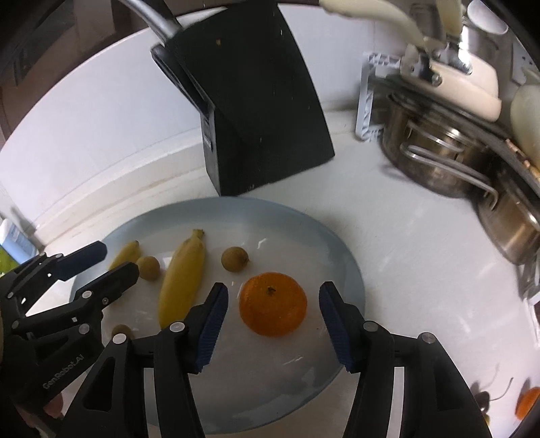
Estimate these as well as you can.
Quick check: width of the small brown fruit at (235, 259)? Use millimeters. Just about 24 mm.
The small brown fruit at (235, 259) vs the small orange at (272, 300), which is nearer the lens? The small orange is nearer the lens.
